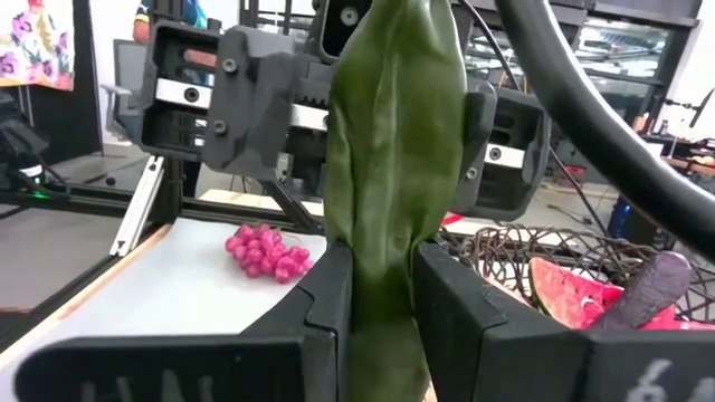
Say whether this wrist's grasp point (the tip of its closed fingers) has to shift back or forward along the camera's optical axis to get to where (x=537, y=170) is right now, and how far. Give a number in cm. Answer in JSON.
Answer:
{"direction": "forward", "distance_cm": 6.0}

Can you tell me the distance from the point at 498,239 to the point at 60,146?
3498 millimetres

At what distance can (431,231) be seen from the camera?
9.8cm

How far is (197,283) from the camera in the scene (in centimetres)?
42.3

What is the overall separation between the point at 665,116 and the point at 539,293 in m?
4.49

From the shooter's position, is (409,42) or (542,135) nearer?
(409,42)

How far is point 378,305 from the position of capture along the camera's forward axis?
0.10 meters

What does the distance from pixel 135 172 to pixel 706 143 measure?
4814 mm

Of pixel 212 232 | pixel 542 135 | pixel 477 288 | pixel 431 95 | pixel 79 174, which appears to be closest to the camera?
pixel 477 288

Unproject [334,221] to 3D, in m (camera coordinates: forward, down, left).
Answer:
(0.099, 0.007, 0.006)

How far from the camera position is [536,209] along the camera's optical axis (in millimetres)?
3697

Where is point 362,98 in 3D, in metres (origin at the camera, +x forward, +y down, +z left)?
(0.096, -0.026, -0.002)

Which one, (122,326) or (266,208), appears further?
(266,208)

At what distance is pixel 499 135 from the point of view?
17.6cm

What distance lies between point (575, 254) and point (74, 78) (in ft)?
12.04

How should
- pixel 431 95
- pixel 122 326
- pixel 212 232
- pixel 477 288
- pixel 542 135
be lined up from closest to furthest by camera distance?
1. pixel 477 288
2. pixel 431 95
3. pixel 542 135
4. pixel 122 326
5. pixel 212 232

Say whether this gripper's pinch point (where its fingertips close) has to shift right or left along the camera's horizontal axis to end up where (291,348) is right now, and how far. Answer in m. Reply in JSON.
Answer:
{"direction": "left", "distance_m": 0.017}

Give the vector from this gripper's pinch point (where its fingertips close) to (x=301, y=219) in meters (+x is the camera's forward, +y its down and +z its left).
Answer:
(0.459, 0.016, 0.095)

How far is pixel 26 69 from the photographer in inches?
98.71

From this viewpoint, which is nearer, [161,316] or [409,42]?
[409,42]

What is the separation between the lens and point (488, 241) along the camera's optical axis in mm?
417

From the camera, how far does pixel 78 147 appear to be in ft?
9.92

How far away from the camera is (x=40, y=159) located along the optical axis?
22.71 inches

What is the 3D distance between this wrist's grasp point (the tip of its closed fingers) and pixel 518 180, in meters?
0.10

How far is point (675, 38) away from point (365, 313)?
5.67 m

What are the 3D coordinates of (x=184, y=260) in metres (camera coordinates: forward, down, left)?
(0.462, 0.081, 0.217)

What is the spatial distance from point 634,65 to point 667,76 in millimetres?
394
